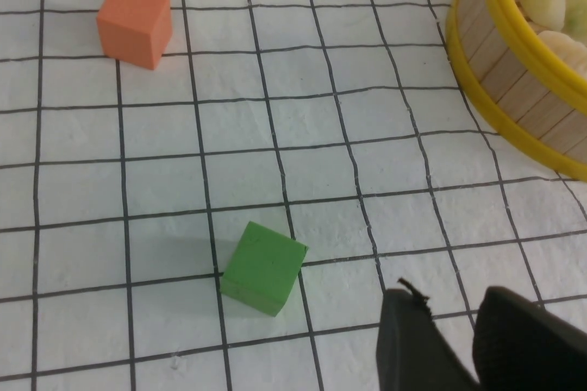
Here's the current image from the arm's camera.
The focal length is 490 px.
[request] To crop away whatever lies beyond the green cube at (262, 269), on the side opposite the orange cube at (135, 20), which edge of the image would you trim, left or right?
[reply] right
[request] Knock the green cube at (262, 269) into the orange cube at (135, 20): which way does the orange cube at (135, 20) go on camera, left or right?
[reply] left
